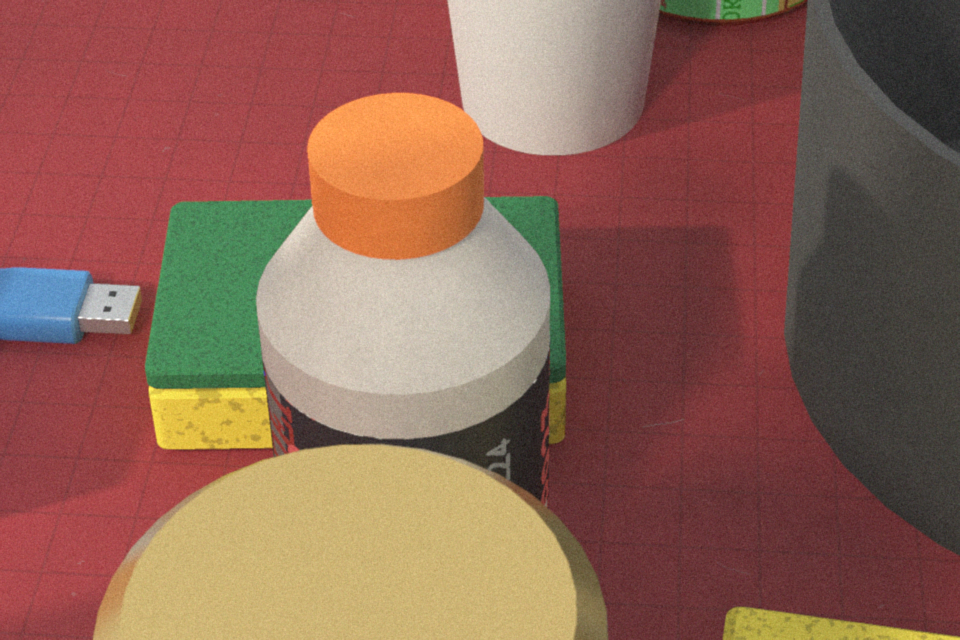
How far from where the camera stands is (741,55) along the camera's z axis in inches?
22.35

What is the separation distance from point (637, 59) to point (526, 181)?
1.61 inches

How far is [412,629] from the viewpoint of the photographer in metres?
0.266

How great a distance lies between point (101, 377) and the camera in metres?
0.479

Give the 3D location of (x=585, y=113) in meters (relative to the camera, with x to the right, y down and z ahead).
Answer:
(0.026, -0.051, 0.528)

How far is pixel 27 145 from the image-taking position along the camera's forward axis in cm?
54.3

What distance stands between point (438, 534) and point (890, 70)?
26.1 centimetres

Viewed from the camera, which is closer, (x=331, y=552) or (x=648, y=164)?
(x=331, y=552)

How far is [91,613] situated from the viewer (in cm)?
42.7

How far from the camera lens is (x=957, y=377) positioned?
1.332ft

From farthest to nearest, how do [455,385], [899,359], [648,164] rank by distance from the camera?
[648,164], [899,359], [455,385]

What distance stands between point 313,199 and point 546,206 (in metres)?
0.126

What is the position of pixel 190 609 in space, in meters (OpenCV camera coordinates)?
(-0.037, 0.037, 0.269)

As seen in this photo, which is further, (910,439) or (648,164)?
(648,164)

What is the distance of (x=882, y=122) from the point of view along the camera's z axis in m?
0.391

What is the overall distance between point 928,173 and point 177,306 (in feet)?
0.545

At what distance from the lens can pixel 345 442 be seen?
37.4cm
